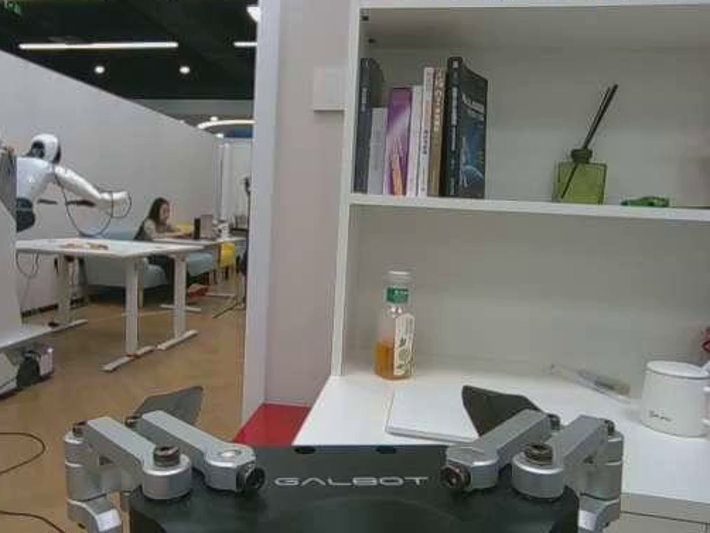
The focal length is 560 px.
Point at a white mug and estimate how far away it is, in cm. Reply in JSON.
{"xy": [678, 406], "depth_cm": 82.4}
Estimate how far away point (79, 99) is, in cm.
547.0
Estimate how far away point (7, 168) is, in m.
2.833
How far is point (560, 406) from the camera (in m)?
0.933
